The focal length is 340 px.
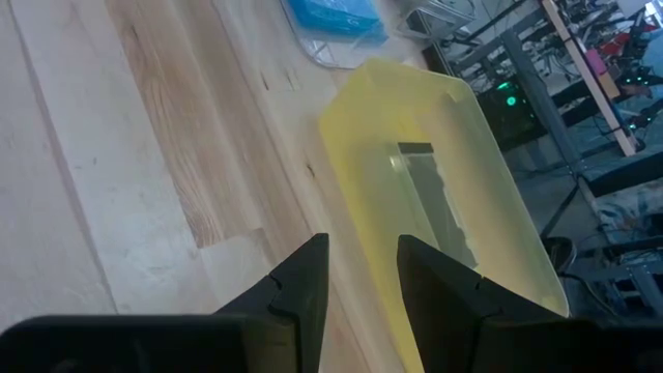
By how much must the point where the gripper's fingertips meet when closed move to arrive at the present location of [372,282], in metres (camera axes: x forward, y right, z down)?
(0.149, 0.020, 0.054)

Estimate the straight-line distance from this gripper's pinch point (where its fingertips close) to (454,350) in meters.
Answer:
0.046

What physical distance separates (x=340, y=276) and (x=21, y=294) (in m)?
0.169

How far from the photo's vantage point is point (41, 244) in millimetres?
142

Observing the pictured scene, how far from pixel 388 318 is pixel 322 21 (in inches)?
10.85

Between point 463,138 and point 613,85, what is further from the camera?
point 613,85

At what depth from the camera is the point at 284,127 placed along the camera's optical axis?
258mm

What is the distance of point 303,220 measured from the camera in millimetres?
237

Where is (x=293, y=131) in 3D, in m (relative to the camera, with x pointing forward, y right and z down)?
(0.263, -0.030, -0.044)

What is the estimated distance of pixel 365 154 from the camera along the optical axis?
251 millimetres

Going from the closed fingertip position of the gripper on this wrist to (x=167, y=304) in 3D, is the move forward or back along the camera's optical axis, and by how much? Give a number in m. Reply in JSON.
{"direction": "forward", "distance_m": 0.055}

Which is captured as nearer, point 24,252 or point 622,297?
point 24,252

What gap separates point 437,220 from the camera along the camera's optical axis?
346mm

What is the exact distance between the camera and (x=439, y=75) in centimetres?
32.9

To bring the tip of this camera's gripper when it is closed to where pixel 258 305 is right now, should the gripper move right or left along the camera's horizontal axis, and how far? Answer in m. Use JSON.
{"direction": "left", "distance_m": 0.024}

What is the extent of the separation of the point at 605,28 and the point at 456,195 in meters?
2.950

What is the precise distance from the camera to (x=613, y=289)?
109.95 inches

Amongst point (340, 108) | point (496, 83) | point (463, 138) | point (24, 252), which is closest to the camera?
point (24, 252)

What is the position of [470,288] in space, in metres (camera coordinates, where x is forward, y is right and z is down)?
(0.068, 0.028, 0.020)

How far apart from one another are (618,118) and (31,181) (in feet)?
10.344

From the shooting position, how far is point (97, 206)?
0.525 feet

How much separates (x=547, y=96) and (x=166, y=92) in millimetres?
3002

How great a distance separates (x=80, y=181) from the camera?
0.159 meters

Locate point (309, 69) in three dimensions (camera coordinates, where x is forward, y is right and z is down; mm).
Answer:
(303, -21, -107)

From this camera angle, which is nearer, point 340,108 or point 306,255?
point 306,255

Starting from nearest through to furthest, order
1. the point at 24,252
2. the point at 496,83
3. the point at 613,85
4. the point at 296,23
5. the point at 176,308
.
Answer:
the point at 24,252, the point at 176,308, the point at 296,23, the point at 613,85, the point at 496,83

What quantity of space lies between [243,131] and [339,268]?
118 millimetres
